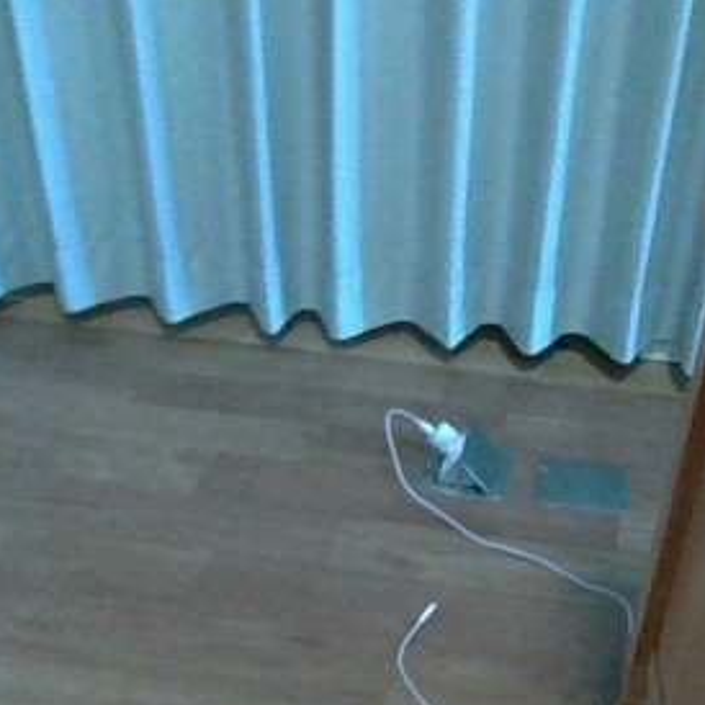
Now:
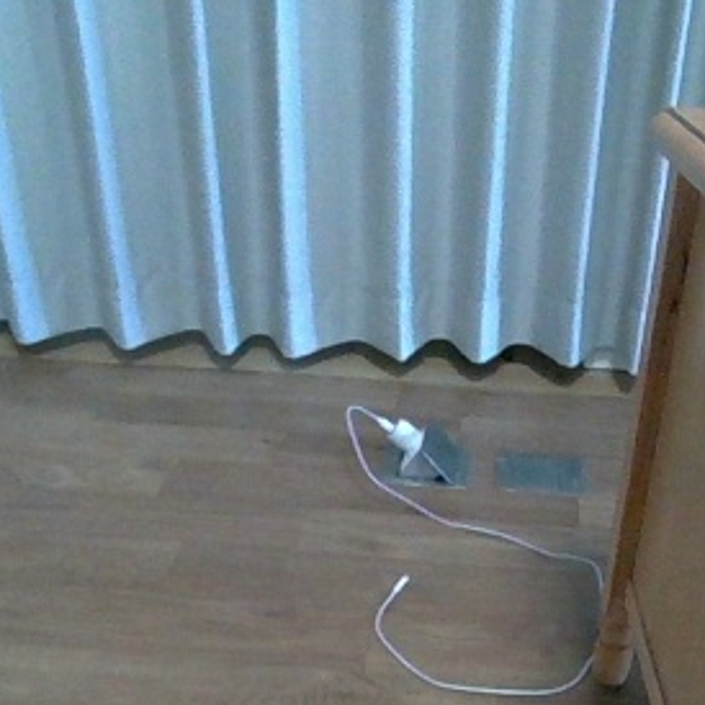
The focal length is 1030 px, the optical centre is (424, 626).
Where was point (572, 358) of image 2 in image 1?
[627, 354]
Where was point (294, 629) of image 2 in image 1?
[317, 656]
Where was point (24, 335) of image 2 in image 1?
[69, 303]
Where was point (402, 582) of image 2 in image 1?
[429, 610]
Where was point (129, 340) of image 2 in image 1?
[175, 313]
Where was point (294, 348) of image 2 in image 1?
[340, 329]
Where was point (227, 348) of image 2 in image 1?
[273, 327]
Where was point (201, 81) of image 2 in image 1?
[254, 54]
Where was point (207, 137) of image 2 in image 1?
[258, 113]
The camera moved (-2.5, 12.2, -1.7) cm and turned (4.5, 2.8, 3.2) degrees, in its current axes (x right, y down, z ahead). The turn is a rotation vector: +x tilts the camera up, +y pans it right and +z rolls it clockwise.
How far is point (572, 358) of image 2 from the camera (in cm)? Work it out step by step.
Match in image 1: (627, 354)
Lens distortion: small
Without the rotation = (627, 354) rotated by (-4.5, -2.8, -3.2) degrees = (559, 432)
Disparity in y = 432 - 358 = 74 px
Pixels from centre = 432 - 626 = -194 px
Depth = (focal length · move down - pixels from centre · move ahead) / disparity = (1030 · 12.2 - (-194) · (-1.7)) / 74 = (12566 - 329.8) / 74 = 12236.2 / 74 = 165.4 cm
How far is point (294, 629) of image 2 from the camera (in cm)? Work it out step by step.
Match in image 1: (317, 656)
Lens distortion: small
Without the rotation = (317, 656) rotated by (-4.5, -2.8, -3.2) degrees = (269, 745)
Disparity in y = 745 - 629 = 116 px
Pixels from centre = 745 - 626 = 119 px
Depth = (focal length · move down - pixels from centre · move ahead) / disparity = (1030 · 12.2 - 119 · (-1.7)) / 116 = (12566 - (-202.3)) / 116 = 12768.3 / 116 = 110.1 cm
